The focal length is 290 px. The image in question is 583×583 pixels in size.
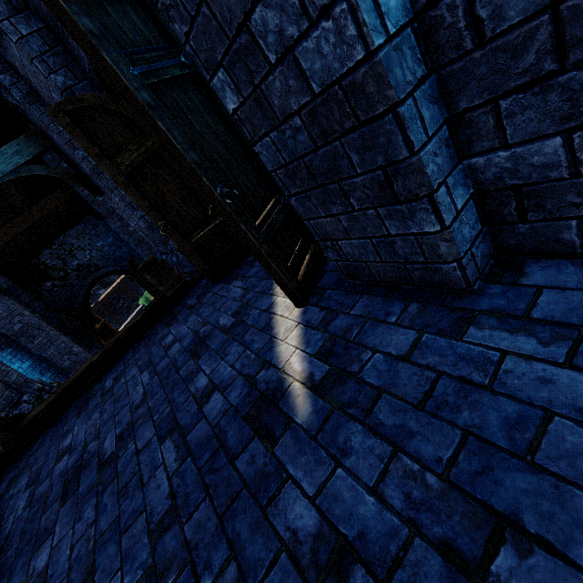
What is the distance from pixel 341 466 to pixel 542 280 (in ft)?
4.03

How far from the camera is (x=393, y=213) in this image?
141 cm

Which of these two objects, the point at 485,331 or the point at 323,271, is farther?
the point at 323,271

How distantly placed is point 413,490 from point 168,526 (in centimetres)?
133

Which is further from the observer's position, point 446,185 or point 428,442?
point 446,185

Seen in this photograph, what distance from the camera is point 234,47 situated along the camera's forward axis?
1.30 meters

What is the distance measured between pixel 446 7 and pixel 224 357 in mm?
2446

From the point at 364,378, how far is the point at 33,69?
5.04m

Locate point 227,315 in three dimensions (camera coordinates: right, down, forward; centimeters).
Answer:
(-70, 26, 317)

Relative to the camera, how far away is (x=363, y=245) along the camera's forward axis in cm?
176

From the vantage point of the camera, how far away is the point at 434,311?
61.4 inches

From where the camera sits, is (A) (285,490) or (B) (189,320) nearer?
(A) (285,490)

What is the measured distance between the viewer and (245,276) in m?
3.75

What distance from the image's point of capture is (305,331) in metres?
2.11

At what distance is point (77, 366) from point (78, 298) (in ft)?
12.6

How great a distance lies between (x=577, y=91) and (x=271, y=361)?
6.35 ft

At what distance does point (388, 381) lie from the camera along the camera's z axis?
1.41 meters

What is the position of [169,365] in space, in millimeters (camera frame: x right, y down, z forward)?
(-1296, 791, 3107)

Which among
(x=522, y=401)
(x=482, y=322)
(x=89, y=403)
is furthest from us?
(x=89, y=403)

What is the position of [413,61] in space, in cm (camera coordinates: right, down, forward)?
(45, -84, 107)

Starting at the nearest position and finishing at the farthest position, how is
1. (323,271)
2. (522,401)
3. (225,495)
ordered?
(522,401)
(225,495)
(323,271)

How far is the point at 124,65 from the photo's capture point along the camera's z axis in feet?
5.15

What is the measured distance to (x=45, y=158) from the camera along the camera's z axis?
1036cm
